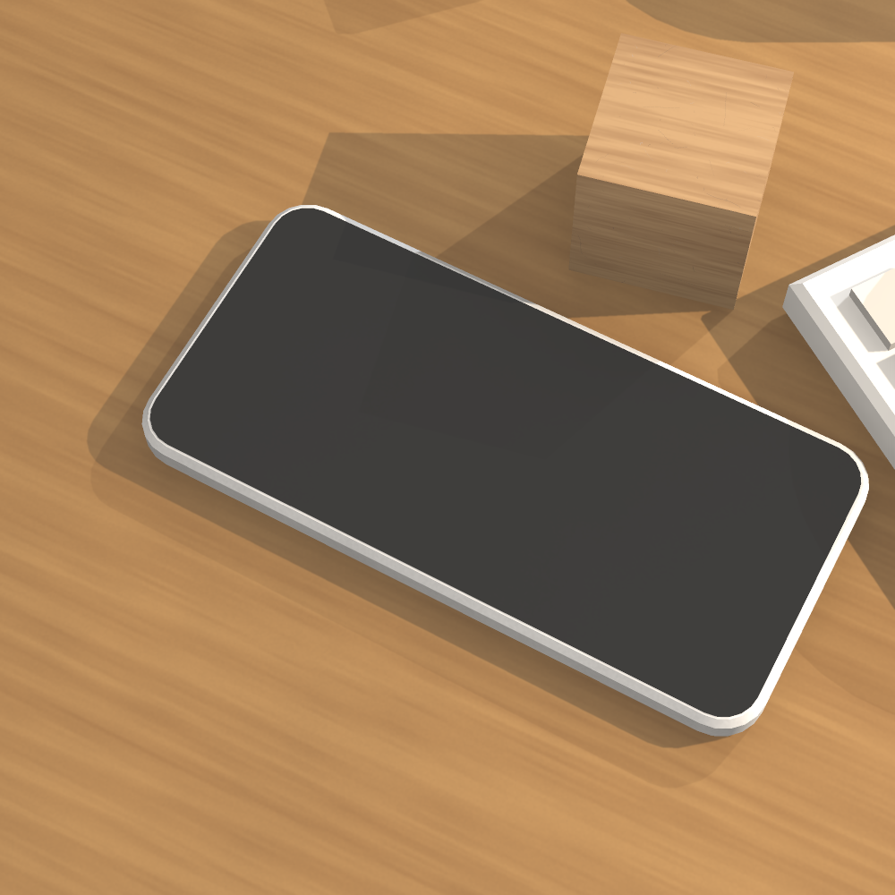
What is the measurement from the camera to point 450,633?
41.5cm

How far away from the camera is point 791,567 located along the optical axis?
41.2cm

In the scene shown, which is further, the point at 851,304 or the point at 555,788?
the point at 851,304

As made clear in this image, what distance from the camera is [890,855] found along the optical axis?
39.3cm

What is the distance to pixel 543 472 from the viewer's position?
0.42 m

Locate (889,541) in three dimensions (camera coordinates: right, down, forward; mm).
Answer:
(96, 21, 423)

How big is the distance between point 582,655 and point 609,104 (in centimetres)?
12.1

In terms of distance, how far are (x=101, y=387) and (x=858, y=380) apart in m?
0.17

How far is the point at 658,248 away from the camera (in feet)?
1.43

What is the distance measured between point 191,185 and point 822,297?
5.96 inches

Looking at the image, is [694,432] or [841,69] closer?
[694,432]

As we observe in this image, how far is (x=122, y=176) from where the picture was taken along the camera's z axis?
0.47 m

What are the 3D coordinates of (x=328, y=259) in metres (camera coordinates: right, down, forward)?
(-0.027, -0.043, 0.447)

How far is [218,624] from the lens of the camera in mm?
416

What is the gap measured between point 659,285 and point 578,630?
0.294 ft

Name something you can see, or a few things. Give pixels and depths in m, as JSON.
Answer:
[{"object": "phone", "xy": [512, 465], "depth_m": 0.423}]

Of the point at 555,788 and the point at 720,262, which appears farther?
the point at 720,262

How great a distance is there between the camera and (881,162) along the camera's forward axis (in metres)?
0.47
